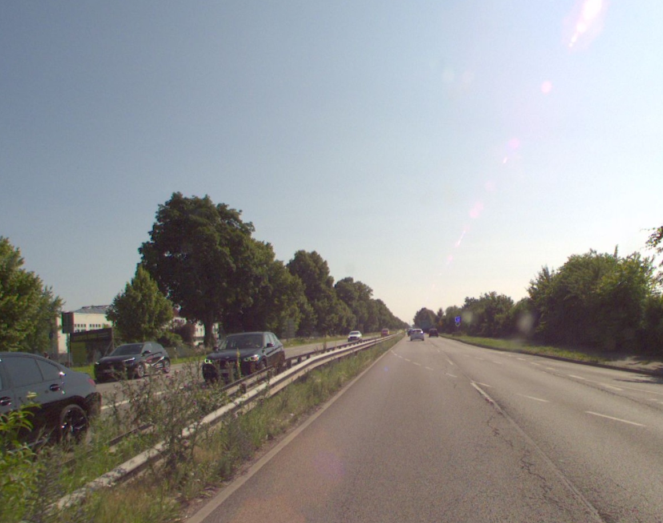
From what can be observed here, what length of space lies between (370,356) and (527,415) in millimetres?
18017

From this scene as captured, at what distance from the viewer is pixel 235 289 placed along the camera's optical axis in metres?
60.5

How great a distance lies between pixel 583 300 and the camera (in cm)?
3272

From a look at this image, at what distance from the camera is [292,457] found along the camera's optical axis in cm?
644

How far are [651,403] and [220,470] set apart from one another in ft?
29.4

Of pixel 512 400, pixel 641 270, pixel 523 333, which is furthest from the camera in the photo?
pixel 523 333

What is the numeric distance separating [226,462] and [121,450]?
4.01 ft

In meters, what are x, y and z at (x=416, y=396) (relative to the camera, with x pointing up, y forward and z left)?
(-2.98, 11.98, -1.93)

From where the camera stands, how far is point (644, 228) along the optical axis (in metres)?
19.9

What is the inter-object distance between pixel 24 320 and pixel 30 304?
102 centimetres

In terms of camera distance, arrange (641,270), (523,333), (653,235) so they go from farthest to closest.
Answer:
1. (523,333)
2. (641,270)
3. (653,235)

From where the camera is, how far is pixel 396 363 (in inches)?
939

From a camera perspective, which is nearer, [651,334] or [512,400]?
[512,400]

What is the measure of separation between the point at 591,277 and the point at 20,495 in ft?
108

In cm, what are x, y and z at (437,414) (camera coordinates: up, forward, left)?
(-266, 937, -188)

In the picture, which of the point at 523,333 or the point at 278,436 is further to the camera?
the point at 523,333

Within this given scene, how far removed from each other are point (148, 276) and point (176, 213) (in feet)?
40.4

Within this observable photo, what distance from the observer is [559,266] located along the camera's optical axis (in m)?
40.0

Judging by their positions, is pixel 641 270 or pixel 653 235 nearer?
pixel 653 235

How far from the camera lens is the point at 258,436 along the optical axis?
7.06 metres

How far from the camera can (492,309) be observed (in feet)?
232

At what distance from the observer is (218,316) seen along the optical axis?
241ft

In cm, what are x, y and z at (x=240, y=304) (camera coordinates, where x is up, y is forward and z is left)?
(-556, 7174, 1090)
